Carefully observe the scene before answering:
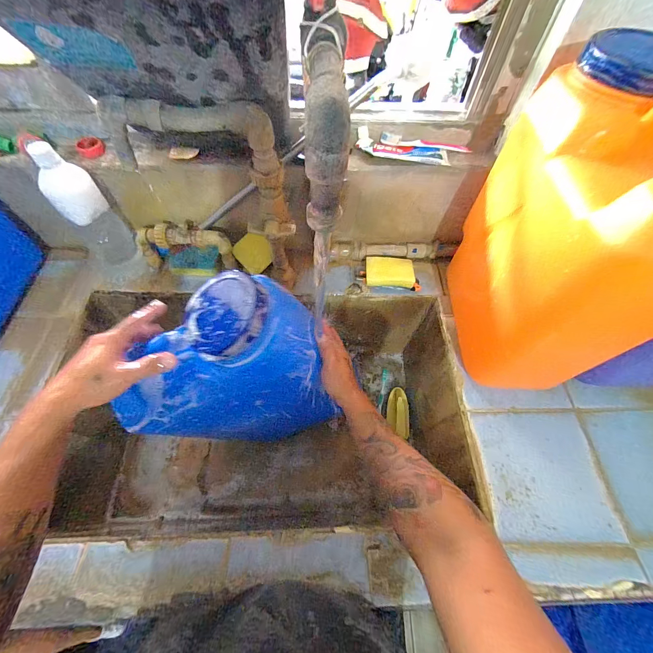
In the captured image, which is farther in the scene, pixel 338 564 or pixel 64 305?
pixel 64 305

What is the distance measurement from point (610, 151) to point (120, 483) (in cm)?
107.6

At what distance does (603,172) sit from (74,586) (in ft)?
2.723

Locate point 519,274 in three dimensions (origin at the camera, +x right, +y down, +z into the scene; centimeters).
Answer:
(25.6, -6.9, 40.1)

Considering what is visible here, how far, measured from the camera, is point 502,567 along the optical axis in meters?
0.279

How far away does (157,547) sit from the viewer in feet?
1.427

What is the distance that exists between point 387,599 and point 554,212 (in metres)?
0.536

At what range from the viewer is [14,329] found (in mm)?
606

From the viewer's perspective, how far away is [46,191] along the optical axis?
0.492 metres

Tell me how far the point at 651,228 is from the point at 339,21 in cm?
32.0

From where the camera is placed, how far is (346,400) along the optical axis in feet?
1.546

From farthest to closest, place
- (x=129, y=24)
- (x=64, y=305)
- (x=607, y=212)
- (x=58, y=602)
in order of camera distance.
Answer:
(x=64, y=305) → (x=58, y=602) → (x=607, y=212) → (x=129, y=24)

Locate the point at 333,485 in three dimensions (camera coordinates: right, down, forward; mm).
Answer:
(16, 390, 742)

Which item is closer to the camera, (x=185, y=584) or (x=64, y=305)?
(x=185, y=584)

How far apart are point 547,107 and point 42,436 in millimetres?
686

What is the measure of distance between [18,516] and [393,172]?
0.680 metres

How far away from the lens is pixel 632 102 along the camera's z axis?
32.6 cm

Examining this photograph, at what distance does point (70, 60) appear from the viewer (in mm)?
303

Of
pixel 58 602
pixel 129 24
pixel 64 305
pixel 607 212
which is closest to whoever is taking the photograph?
pixel 129 24

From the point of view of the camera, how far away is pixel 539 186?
0.376 m

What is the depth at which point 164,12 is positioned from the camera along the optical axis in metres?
0.247

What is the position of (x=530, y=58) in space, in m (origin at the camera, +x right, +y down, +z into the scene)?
(0.313, -0.411, 0.463)

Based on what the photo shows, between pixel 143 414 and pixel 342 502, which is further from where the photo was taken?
pixel 342 502
